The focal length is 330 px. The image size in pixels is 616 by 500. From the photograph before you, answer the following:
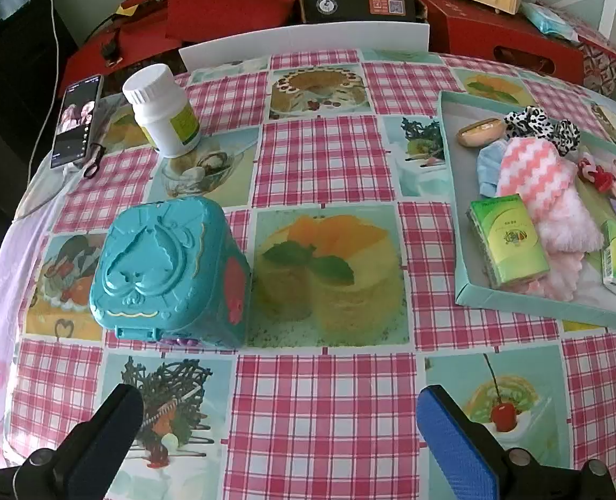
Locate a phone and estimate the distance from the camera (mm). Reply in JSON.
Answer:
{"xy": [77, 120], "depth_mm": 373}

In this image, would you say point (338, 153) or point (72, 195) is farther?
point (72, 195)

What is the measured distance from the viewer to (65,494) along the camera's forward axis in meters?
0.043

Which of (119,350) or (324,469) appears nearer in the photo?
(324,469)

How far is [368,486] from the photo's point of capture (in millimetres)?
155

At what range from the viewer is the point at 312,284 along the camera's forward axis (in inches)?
9.25

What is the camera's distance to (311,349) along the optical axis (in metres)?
0.211

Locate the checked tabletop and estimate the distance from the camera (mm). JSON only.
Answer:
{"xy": [322, 440], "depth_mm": 176}

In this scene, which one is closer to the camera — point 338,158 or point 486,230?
point 486,230

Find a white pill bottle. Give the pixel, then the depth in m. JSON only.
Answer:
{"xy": [164, 109], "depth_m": 0.279}

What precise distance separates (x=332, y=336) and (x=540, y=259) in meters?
0.161

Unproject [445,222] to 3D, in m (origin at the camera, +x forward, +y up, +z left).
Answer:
(0.249, 0.025, -0.111)

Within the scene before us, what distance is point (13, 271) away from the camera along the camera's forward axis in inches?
11.00

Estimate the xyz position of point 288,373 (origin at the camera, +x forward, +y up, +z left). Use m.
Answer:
(0.204, -0.081, 0.012)

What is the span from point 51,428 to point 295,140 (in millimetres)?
361

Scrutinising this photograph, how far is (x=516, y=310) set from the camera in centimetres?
19.7

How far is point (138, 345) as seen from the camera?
225 mm

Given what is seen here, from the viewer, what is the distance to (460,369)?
19.0 centimetres

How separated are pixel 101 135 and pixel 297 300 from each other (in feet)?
1.287

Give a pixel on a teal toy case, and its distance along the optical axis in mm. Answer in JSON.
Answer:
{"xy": [167, 278], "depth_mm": 150}

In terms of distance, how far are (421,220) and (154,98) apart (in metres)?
0.262
